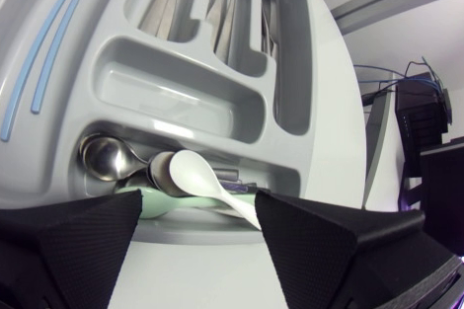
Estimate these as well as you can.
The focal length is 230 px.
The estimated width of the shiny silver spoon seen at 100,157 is 1 inch.
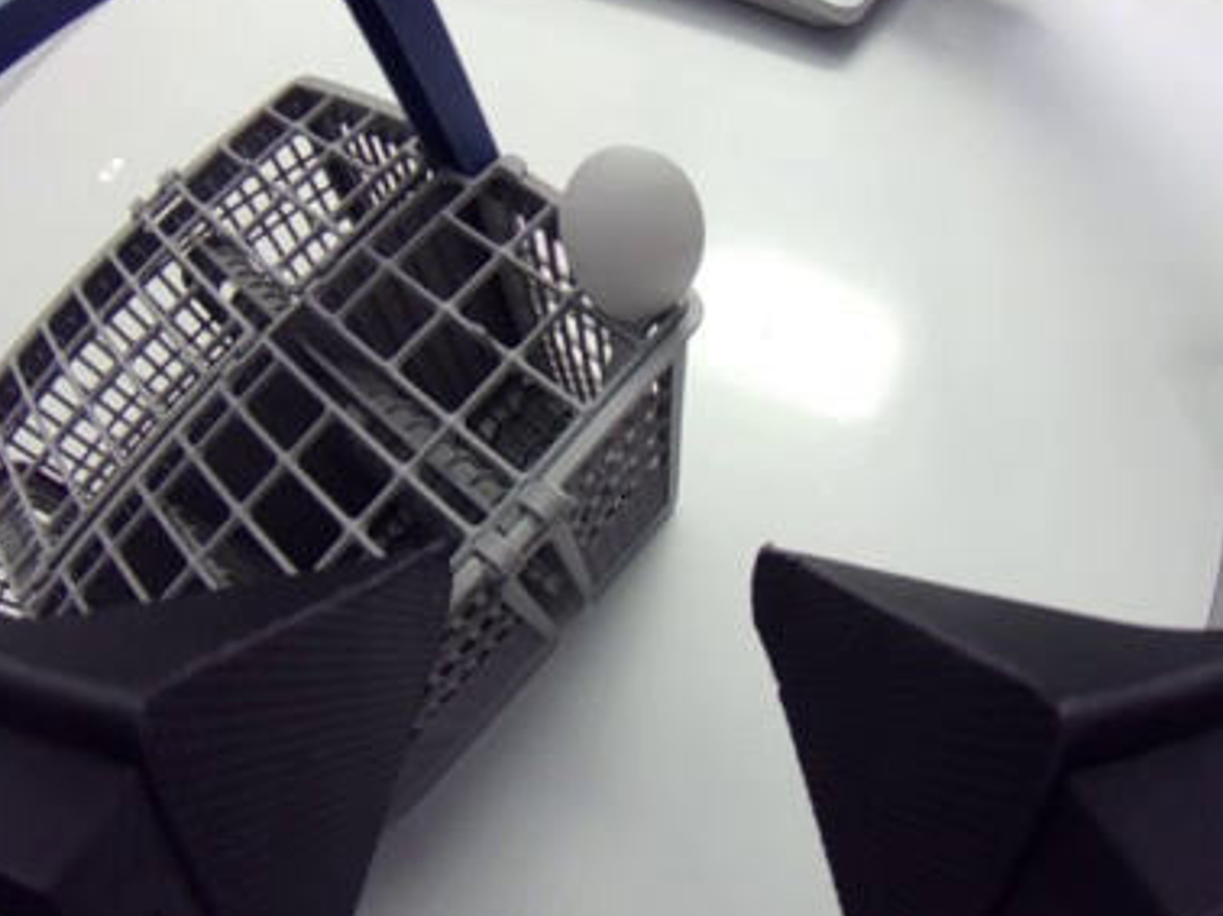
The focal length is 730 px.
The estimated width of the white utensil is 1 inch.
